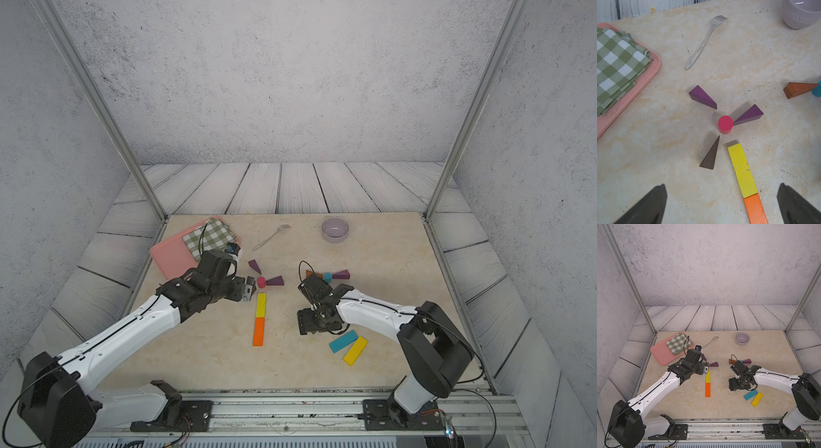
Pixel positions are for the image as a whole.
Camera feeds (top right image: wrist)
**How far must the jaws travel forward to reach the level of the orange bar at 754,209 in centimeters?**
6.6

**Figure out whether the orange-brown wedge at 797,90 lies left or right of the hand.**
right

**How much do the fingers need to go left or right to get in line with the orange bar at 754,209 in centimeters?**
6.3 to the right

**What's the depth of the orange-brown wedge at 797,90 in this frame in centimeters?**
26.8

